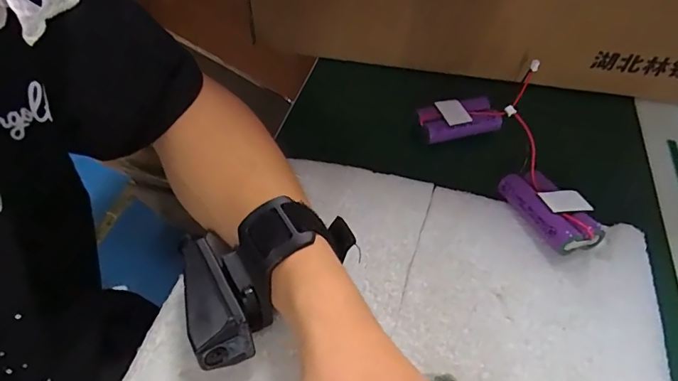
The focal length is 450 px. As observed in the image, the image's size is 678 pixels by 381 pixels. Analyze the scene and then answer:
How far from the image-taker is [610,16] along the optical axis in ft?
1.33

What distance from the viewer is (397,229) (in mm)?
303

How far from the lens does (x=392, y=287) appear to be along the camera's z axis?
274 millimetres

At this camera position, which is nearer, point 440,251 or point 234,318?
point 234,318

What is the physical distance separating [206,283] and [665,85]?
1.354 ft

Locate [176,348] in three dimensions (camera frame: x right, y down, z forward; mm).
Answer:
(-91, 89, 250)

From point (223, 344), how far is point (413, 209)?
0.16 metres

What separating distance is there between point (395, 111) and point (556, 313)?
0.834ft

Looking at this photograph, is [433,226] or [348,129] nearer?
[433,226]

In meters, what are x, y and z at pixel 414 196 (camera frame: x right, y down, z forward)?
(0.055, 0.004, 0.324)

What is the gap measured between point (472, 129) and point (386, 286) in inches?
6.55

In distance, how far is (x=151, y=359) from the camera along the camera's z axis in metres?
0.25

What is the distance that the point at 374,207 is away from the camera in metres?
0.32

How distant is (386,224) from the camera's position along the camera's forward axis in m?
0.31

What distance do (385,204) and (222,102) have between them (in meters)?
0.14

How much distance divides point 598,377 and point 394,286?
0.12 meters

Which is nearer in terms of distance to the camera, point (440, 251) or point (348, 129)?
point (440, 251)

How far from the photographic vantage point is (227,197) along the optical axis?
26.1 centimetres

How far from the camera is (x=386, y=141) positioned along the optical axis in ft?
1.57

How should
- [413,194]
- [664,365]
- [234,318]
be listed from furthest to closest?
[413,194], [664,365], [234,318]

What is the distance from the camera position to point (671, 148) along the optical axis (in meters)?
0.37

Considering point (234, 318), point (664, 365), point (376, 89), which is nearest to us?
point (234, 318)

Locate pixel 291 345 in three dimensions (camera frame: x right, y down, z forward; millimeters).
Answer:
(-27, 88, 253)
